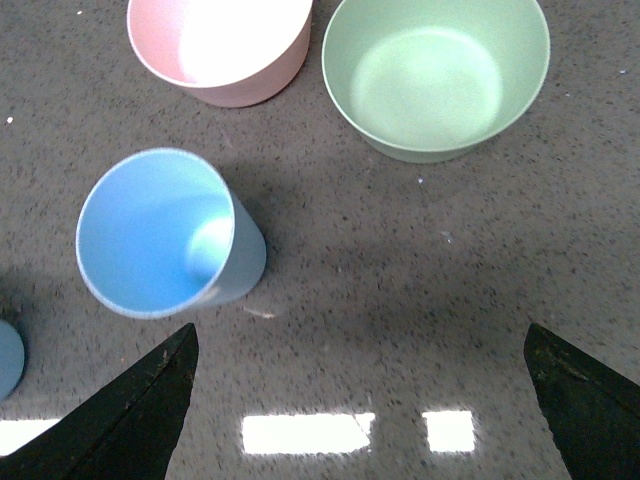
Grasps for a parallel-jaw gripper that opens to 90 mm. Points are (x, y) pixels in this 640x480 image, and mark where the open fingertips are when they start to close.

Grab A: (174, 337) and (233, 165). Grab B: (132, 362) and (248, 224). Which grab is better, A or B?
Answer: A

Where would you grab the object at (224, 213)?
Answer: [[145, 330], [220, 161]]

